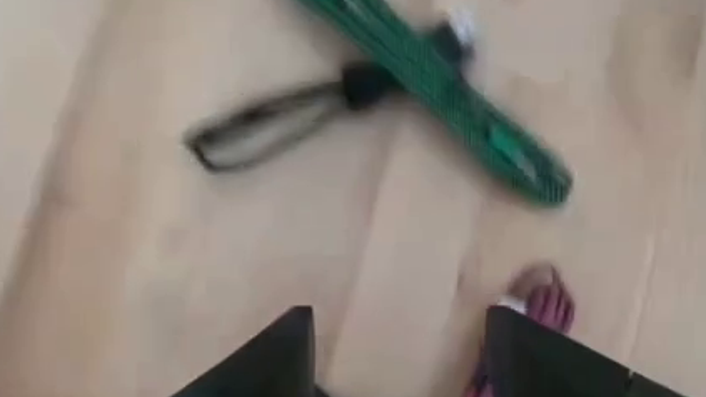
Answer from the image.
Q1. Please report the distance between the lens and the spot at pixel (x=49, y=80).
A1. 23.2 centimetres

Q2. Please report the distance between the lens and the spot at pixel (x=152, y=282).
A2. 22.6 centimetres

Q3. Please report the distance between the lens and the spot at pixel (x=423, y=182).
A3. 24.9 centimetres

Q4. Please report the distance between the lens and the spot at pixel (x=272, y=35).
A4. 24.9 centimetres

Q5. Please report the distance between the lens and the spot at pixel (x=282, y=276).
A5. 23.4 centimetres

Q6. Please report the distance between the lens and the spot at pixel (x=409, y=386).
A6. 23.5 centimetres

